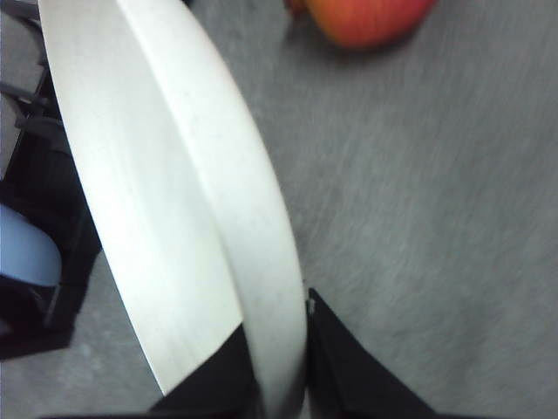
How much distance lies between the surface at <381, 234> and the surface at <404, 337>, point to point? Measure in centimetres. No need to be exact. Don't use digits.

Six centimetres.

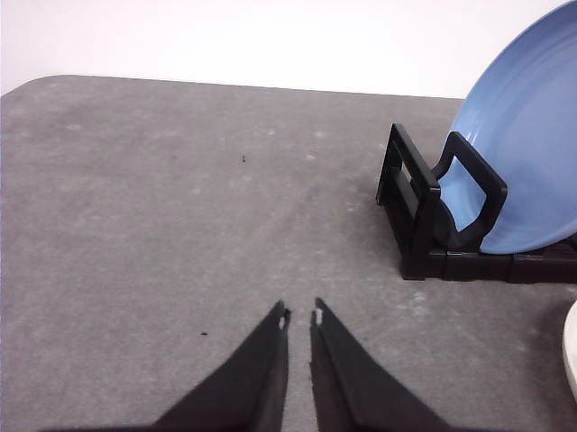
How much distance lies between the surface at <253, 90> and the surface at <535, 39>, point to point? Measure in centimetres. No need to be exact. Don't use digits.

Forty-five centimetres.

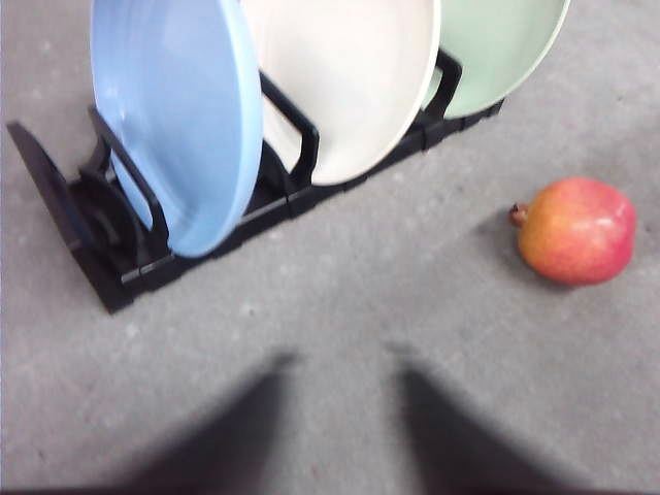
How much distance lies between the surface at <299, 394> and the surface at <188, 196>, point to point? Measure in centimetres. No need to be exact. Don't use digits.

Sixteen centimetres.

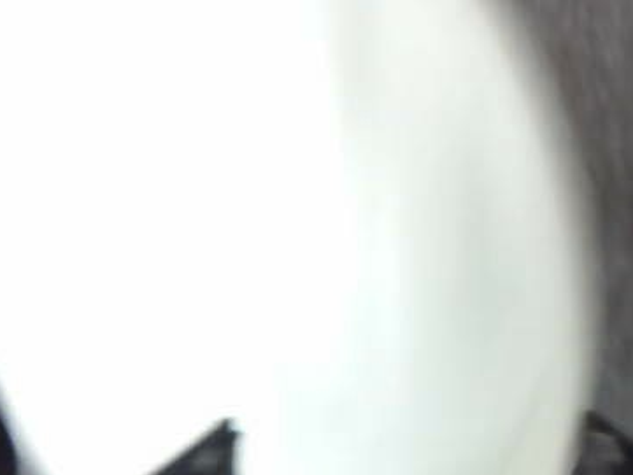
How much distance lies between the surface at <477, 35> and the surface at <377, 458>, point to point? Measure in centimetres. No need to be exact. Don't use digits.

Ten centimetres.

